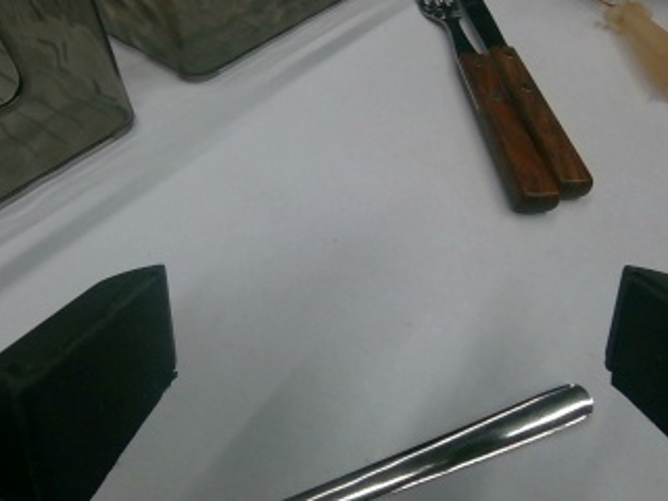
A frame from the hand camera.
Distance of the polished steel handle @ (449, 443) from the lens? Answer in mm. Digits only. 117
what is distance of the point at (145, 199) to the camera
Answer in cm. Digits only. 16.4
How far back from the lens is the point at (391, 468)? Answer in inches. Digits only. 4.4
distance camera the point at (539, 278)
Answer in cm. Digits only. 15.0
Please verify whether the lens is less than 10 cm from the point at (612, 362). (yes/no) yes
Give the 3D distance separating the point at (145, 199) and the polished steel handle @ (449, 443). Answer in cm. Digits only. 12.9
